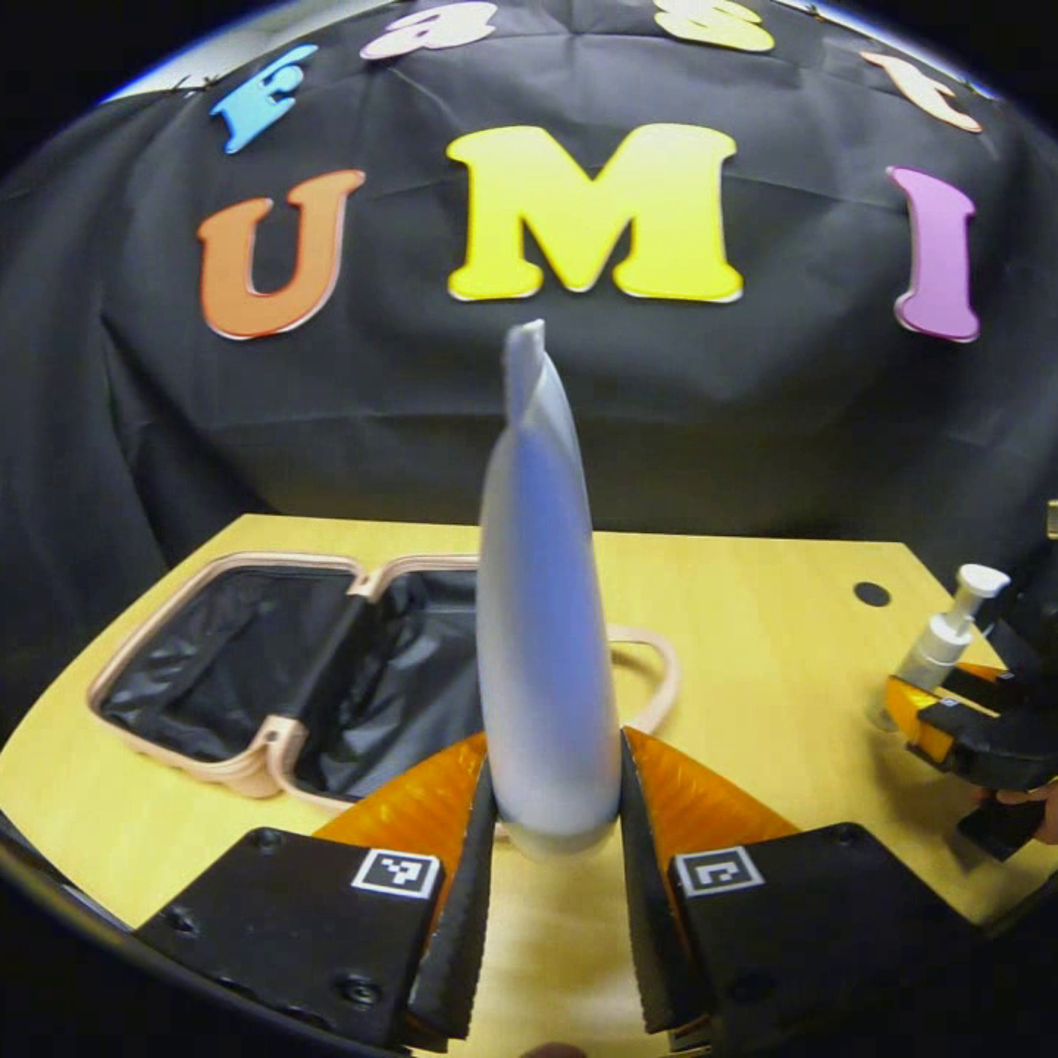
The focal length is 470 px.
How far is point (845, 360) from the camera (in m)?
0.461
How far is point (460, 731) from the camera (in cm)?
32.0
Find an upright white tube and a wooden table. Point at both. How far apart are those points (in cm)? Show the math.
Upright white tube: at (545, 616), depth: about 9.4 cm
Wooden table: at (776, 647), depth: about 42.6 cm
Offset across the image: about 24.2 cm
Depth offset = 42.6 - 9.4 = 33.2 cm
Distance = sqrt(offset across the image^2 + depth offset^2) = sqrt(24.2^2 + 33.2^2) = 41.1 cm
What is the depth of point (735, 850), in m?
0.065
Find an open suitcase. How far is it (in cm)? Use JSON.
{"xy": [276, 682], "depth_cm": 31.5}
